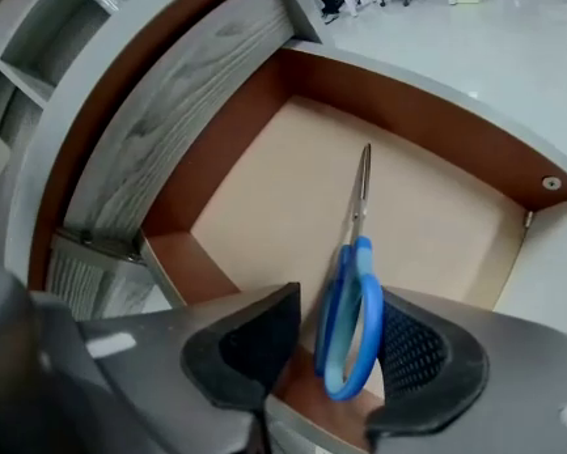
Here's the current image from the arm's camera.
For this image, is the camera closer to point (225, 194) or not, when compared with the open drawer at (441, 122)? no
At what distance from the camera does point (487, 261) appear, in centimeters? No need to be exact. ~9 cm
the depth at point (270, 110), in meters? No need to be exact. ~0.17 m
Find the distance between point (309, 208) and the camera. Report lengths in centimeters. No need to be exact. ~15 cm
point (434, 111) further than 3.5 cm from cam yes
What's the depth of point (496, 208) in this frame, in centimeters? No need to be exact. ~9 cm
